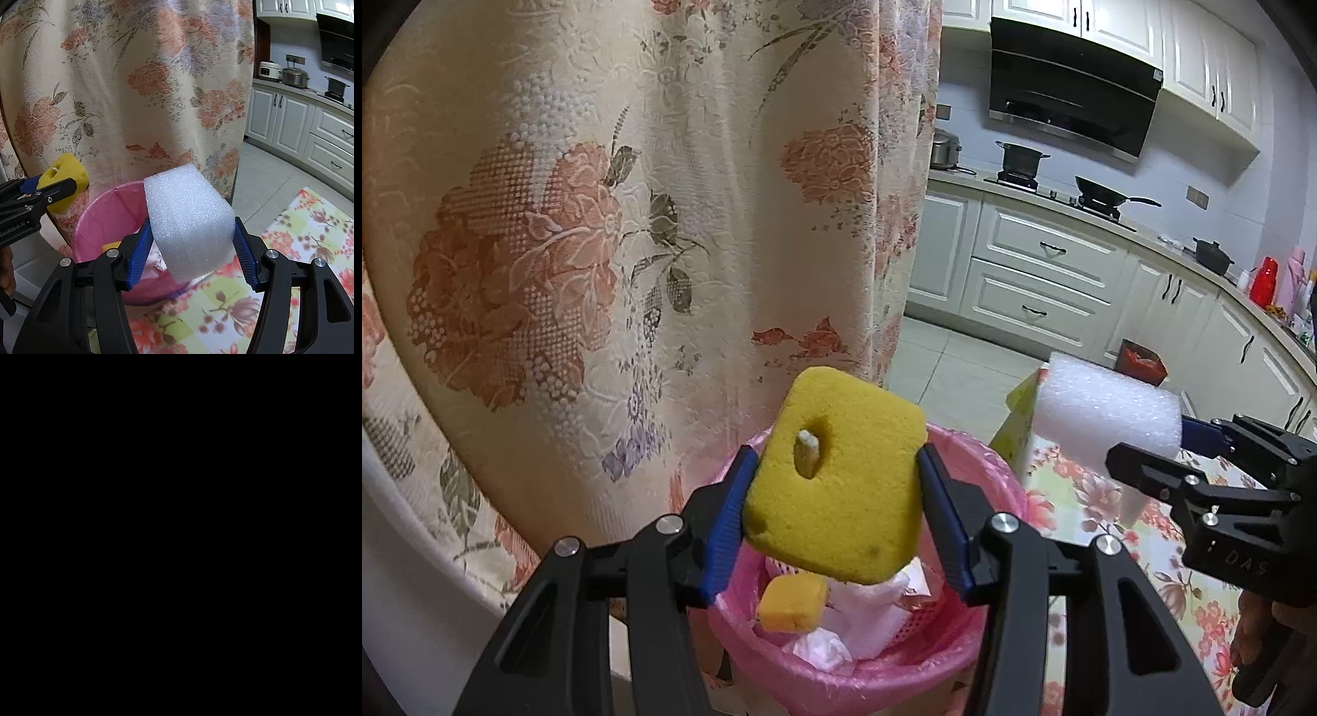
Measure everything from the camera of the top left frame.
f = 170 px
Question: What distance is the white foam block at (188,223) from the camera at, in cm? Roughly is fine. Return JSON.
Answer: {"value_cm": 10}

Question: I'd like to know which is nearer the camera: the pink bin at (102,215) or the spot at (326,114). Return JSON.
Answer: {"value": "pink bin at (102,215)"}

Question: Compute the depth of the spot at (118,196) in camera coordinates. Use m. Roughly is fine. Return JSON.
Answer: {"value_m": 0.36}

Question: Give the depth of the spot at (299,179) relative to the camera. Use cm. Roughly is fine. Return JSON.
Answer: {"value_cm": 127}

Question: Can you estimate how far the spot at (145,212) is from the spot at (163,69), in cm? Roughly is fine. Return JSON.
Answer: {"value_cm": 31}

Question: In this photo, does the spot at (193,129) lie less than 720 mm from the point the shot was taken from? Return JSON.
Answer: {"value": true}

